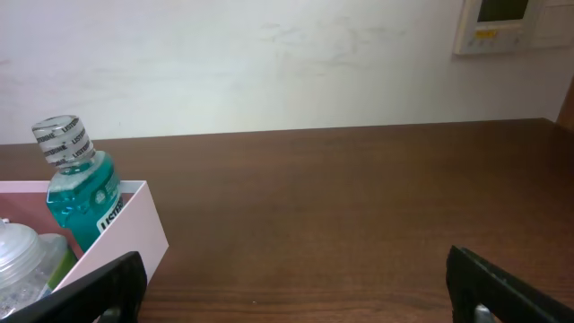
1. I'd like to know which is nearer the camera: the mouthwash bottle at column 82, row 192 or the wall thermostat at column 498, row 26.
The mouthwash bottle
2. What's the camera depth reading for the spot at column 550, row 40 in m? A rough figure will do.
0.52 metres
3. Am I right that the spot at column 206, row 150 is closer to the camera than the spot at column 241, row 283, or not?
No
